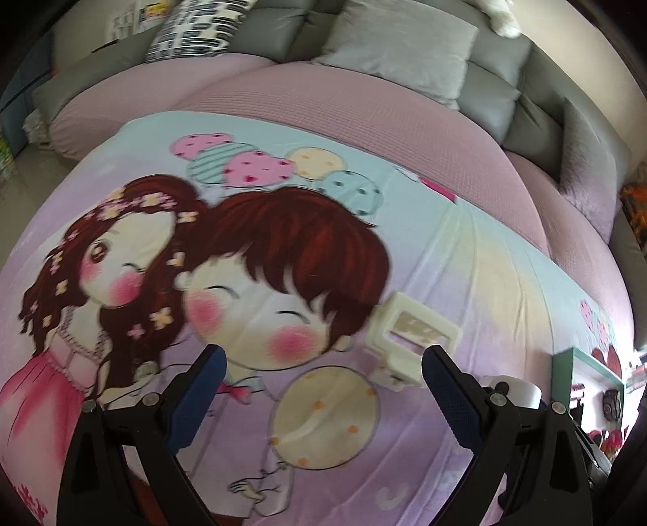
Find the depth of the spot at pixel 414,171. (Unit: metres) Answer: Looks like 0.277 metres.
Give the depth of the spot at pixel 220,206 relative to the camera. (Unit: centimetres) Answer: About 17.3 centimetres from the camera.
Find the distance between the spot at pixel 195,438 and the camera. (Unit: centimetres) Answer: The camera is 10.3 centimetres from the spot at pixel 195,438.
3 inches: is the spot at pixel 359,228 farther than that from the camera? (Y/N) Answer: Y
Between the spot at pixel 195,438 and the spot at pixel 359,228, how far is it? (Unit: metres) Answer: Approximately 0.184 metres.
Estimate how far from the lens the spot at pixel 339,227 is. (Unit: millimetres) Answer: The spot at pixel 339,227 sits about 186 millimetres away.
